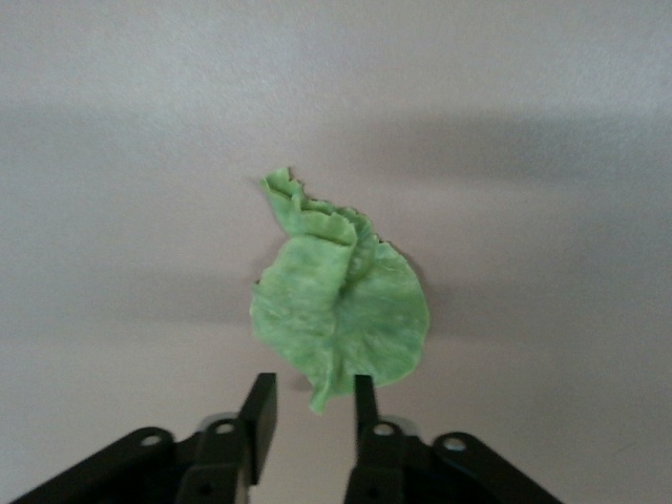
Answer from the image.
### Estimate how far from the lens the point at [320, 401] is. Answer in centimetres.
~25.7 cm

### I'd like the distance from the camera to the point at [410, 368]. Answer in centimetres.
~25.1 cm

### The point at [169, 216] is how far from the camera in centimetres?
~22.8 cm

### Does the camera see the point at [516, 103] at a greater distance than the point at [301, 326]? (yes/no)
no

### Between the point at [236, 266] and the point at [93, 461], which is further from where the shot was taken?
the point at [236, 266]

